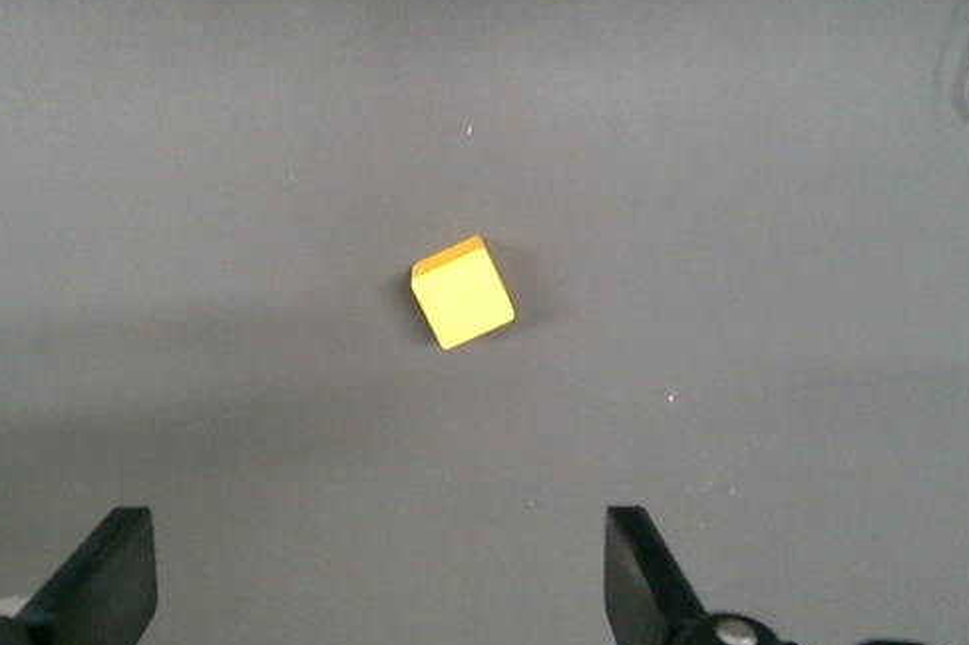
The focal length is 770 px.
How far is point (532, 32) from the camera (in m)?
0.49
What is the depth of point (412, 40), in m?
0.49
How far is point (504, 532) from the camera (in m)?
0.56
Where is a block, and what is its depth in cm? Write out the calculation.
Position in the image: (460, 295)
Endpoints: (420, 312), (500, 275)
Apparent size = sqrt((500 - 420)**2 + (312 - 275)**2) = 88 px
True size ~ 5.4 cm
Distance from the camera = focal length * true size / apparent size = 770 * 5.4 / 88 = 47.2 cm
